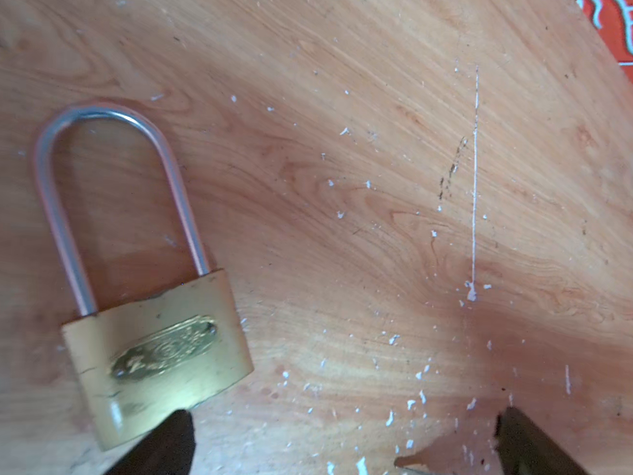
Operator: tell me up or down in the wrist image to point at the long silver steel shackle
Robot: up
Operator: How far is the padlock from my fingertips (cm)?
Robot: 7.6
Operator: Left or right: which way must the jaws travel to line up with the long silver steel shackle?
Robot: left
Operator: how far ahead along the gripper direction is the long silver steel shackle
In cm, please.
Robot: 7.4
